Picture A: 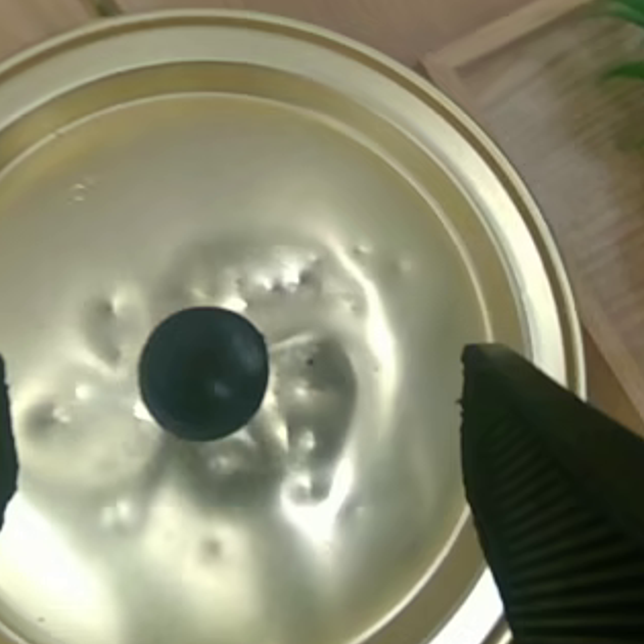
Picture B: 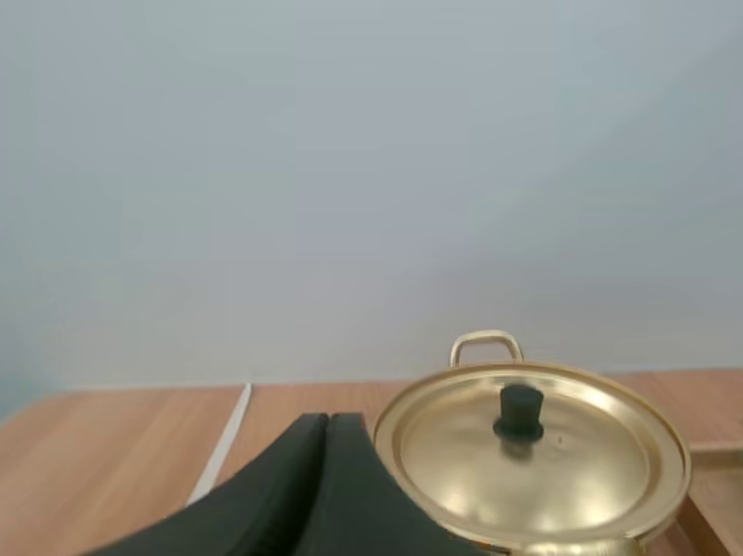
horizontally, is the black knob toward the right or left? Right
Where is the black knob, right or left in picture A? Left
